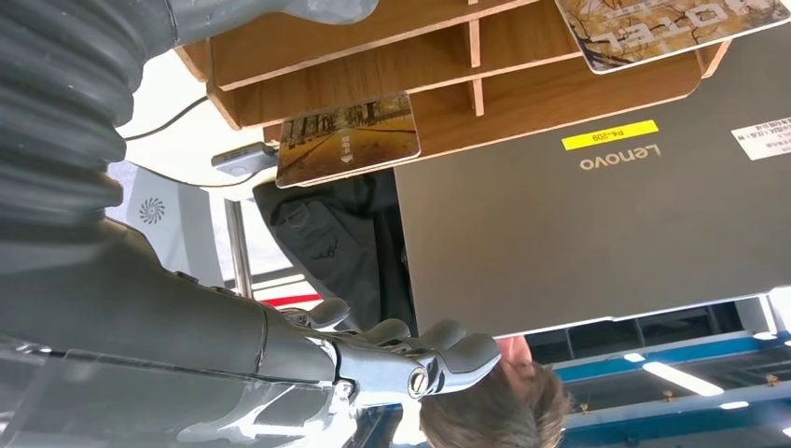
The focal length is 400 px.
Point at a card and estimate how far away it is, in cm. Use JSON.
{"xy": [341, 142], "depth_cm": 15.3}
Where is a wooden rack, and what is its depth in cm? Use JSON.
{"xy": [484, 61], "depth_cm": 15.7}
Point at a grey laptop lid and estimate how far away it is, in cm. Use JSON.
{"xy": [553, 242], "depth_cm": 29.7}
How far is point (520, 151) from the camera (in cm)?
33.8
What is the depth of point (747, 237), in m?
0.27
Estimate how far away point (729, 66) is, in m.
0.33
